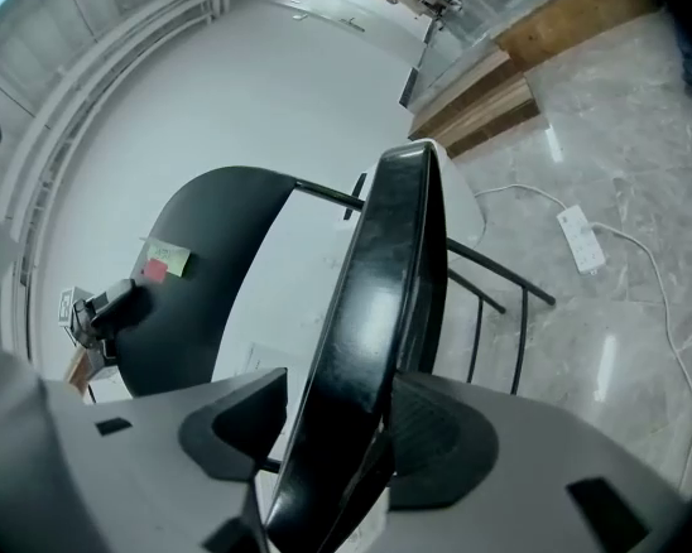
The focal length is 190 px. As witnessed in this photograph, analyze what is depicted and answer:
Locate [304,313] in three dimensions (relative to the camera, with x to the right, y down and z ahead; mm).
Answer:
(-253, 232, 1150)

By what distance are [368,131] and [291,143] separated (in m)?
0.638

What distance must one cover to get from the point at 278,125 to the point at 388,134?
35.01 inches

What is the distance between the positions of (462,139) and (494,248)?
0.782m

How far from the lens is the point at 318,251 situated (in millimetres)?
1178

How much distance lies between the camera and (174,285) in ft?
0.742

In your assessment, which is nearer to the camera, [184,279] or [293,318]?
[184,279]

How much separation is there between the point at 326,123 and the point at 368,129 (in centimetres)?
34.5

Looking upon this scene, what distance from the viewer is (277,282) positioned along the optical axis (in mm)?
1092

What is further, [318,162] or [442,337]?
[318,162]

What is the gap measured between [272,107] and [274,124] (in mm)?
166

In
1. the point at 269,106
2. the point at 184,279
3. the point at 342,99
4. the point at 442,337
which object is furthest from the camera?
the point at 342,99

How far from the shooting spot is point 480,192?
844 millimetres

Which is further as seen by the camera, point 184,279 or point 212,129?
point 212,129

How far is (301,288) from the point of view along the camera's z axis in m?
1.142

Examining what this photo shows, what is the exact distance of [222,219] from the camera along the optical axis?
0.894ft

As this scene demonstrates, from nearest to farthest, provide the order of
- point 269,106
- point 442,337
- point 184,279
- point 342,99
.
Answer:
point 184,279
point 442,337
point 269,106
point 342,99

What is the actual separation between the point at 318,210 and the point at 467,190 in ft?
2.771

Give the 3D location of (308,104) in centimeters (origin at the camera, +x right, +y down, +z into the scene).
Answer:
(-26.1, -131.7, 114.3)

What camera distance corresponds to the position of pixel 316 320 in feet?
3.853

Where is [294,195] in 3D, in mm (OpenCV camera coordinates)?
(-318, -516, 1122)

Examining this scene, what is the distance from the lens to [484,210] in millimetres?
798

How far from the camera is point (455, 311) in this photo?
0.774 m
